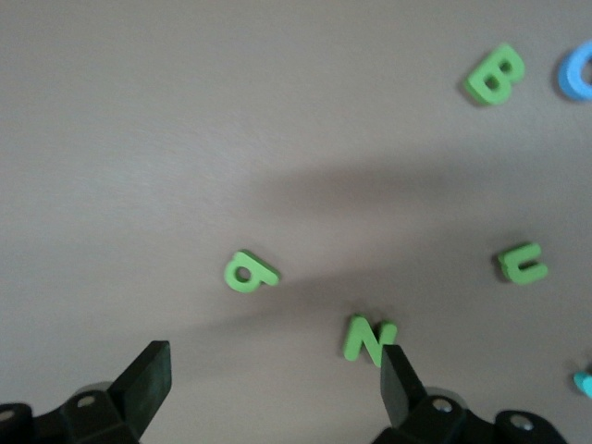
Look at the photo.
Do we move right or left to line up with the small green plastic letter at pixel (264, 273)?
left
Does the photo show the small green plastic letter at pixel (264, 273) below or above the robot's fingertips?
above
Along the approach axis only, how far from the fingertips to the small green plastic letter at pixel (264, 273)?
approximately 0.07 meters
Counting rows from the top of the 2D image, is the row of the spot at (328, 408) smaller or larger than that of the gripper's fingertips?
larger
